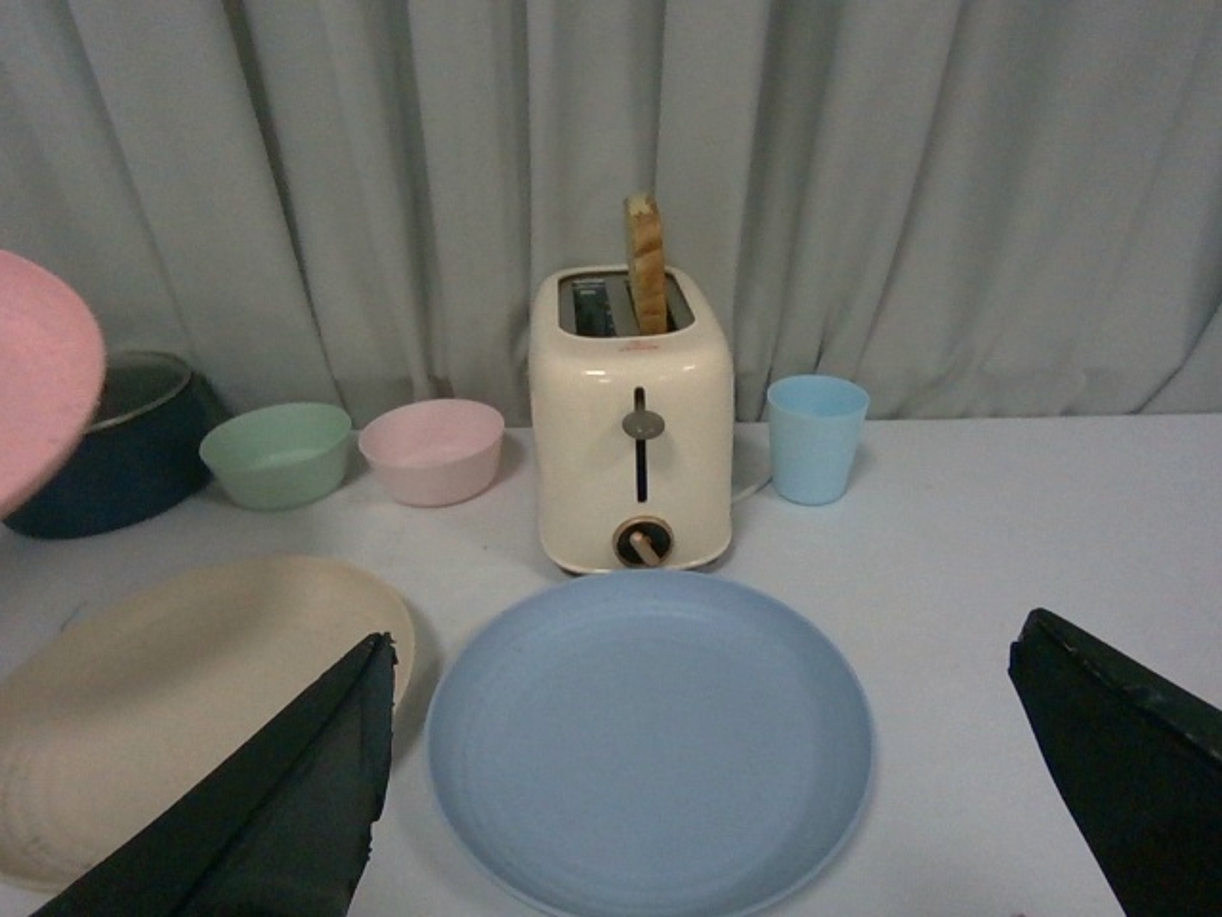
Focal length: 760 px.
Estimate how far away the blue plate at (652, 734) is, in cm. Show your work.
True span ≈ 21.8 cm
Edges: (428, 744), (873, 744)
Span in the image = 873 - 428 = 445 px
Depth = focal length * true span / span in the image = 760 * 21.8 / 445 = 37.2 cm
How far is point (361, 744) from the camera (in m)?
0.09
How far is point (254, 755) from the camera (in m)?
0.07
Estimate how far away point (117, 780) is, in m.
0.38
